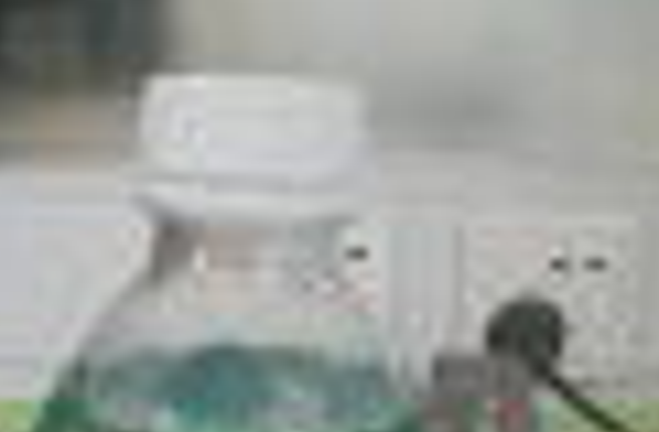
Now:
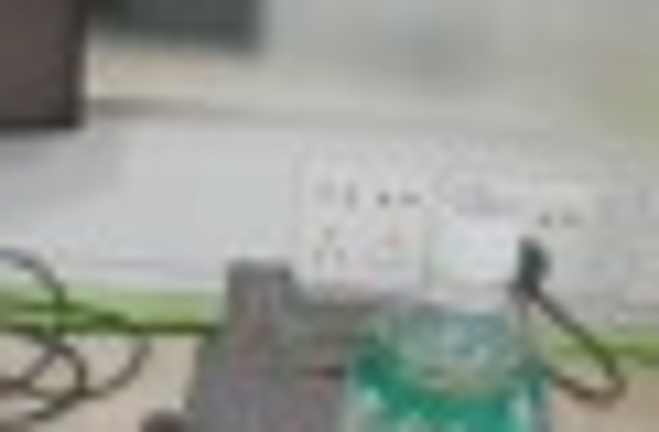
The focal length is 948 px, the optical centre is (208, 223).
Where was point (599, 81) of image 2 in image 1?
[618, 68]
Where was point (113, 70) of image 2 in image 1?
out of view
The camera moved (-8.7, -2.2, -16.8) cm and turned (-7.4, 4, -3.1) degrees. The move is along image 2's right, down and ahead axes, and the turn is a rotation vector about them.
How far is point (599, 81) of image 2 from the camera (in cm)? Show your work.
Same point in image 1: (618, 68)
Lens distortion: too large to triangulate
Estimated depth ≈ 57.4 cm
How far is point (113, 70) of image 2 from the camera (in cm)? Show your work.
Same point in image 1: out of view, so can't triangulate
Estimated depth ≈ 60.4 cm
